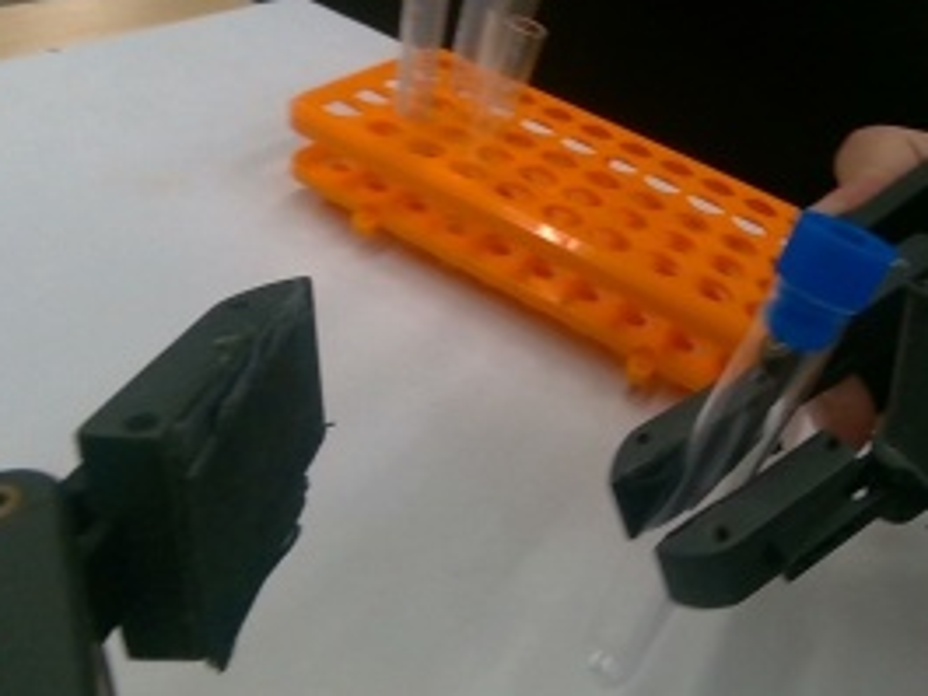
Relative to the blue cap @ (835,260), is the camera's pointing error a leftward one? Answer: yes
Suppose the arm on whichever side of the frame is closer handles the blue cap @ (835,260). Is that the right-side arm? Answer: yes
